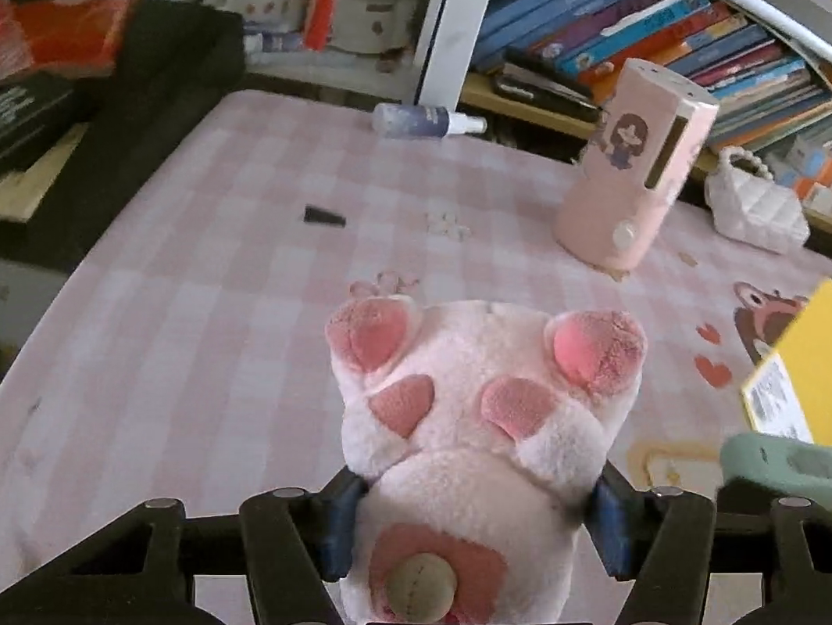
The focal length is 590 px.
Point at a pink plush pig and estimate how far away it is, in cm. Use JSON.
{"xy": [486, 414], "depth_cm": 11.8}
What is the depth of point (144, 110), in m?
0.393
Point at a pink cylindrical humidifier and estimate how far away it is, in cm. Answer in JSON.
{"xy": [637, 160], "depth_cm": 41.5}
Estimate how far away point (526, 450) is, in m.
0.114
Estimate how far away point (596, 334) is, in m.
0.125
